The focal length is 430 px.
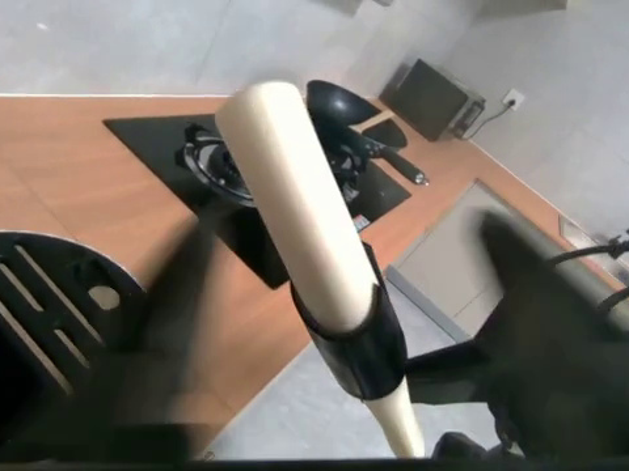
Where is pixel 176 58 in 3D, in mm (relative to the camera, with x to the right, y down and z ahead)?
(-289, -373, 891)

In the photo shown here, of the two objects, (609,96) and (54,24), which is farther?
(609,96)

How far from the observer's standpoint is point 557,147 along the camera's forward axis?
2.143 metres

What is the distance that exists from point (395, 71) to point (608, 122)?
110.1 cm

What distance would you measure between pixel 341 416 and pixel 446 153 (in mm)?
1202

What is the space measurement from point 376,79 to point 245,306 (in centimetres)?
143.2

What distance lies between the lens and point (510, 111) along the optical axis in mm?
2192

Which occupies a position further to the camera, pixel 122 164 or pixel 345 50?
pixel 345 50

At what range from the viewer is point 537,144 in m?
2.182

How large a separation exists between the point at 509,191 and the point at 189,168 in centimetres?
167.7

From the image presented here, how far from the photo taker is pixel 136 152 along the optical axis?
720 millimetres

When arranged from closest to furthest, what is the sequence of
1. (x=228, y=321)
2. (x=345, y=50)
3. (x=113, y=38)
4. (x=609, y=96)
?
(x=228, y=321), (x=113, y=38), (x=345, y=50), (x=609, y=96)

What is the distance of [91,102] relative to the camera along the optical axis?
757mm

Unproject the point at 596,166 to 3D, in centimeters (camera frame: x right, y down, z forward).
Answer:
(142.1, -34.5, 208.8)

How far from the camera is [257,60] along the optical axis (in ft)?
3.539

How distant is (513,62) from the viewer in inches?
83.53

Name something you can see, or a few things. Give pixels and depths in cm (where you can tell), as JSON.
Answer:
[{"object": "black cooktop", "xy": [163, 138], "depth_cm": 80.1}, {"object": "dark pan", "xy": [340, 111]}]

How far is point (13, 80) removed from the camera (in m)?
0.682
